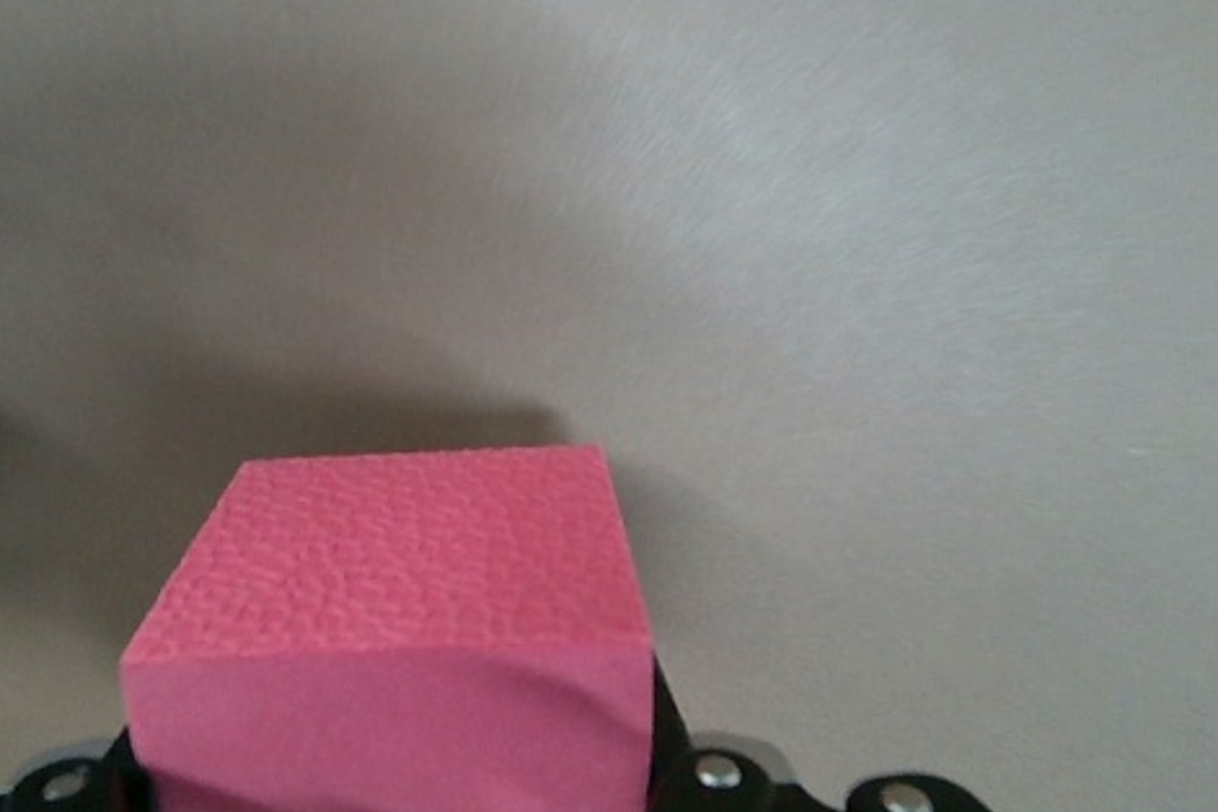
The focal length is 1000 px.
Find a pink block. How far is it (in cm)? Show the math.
Pixel: (386, 676)
Edges: (125, 685), (650, 685)
Apparent size = 650 - 125 = 525 px
Real size: about 6.0 cm
Depth = focal length * real size / apparent size = 1000 * 6.0 / 525 = 11.4 cm
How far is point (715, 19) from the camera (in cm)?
16.3
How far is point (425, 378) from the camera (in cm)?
17.6
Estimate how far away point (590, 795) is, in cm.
11.8
